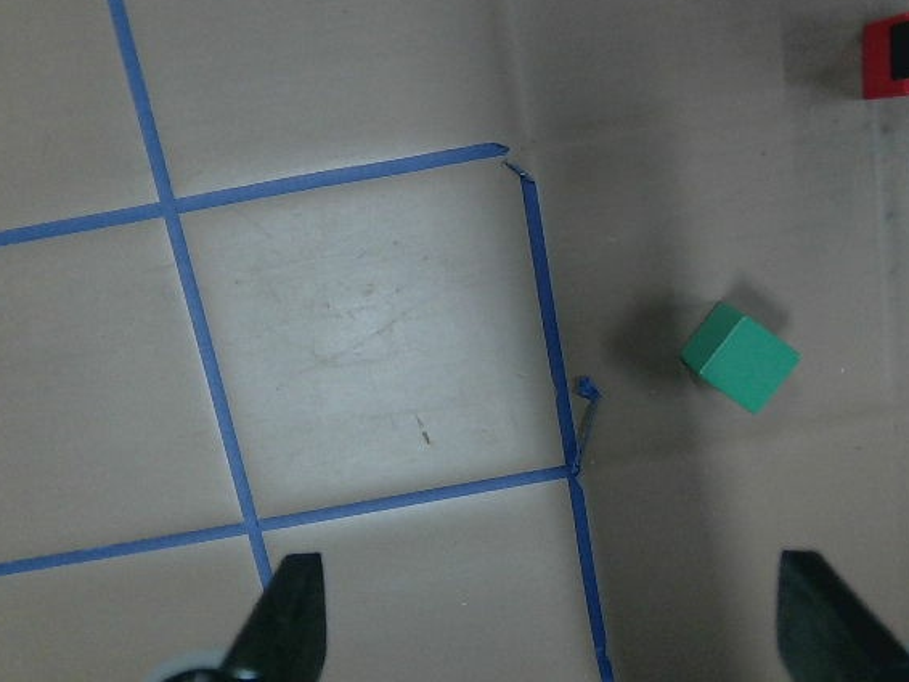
Question: How far should you strafe to line up with the red block?
Answer: 23.0 cm right

Question: in gripper-cam coordinates, is the red block an up move or a down move?
Answer: up

Question: How far forward along the gripper's axis does the red block sit relative to the gripper's fingertips?
Answer: ~34.3 cm

